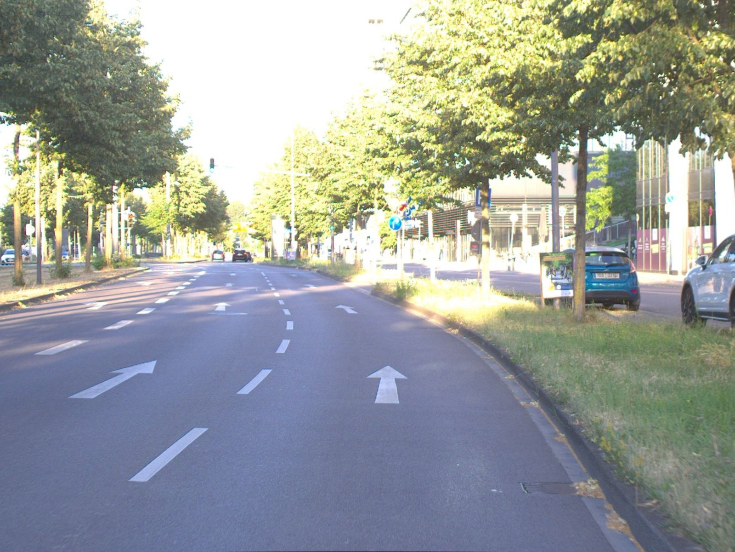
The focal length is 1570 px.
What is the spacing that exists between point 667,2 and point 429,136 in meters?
22.6

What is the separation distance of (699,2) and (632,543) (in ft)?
27.1

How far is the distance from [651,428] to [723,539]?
3849mm

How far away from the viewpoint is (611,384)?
49.8 feet

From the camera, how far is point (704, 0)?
55.6 feet

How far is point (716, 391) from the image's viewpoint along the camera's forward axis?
1385cm

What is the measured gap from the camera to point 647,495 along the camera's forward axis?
9.28 m

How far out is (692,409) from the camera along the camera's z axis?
505 inches

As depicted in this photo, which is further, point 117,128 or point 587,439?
point 117,128

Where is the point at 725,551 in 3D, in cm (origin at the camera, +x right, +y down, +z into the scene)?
(165, 126, 730)

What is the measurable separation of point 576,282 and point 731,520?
23.2 metres

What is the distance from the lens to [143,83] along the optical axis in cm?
5320

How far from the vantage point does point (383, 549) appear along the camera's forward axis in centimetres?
825

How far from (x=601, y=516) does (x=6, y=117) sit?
26.4m

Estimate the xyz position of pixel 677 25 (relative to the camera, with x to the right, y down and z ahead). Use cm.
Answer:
(304, -244, 1547)

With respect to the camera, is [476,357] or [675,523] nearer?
[675,523]

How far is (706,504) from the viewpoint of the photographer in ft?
27.7

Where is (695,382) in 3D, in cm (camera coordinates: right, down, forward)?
(328, 105, 1576)

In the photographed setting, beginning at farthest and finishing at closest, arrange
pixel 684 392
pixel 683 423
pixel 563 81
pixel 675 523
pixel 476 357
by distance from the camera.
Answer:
pixel 563 81 > pixel 476 357 > pixel 684 392 > pixel 683 423 > pixel 675 523

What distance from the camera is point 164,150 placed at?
64.4 metres

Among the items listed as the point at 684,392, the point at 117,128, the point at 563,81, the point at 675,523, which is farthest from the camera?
the point at 117,128

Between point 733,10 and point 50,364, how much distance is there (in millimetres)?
9179

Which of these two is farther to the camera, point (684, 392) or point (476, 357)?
point (476, 357)
